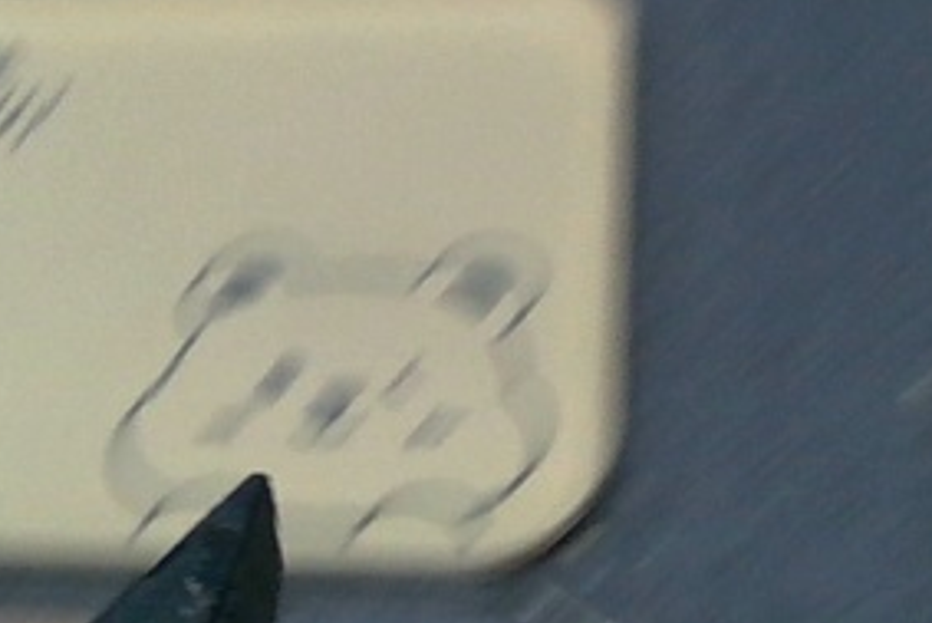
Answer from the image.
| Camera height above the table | 251 millimeters |
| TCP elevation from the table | 164 millimeters |
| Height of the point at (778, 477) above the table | 0 millimeters |
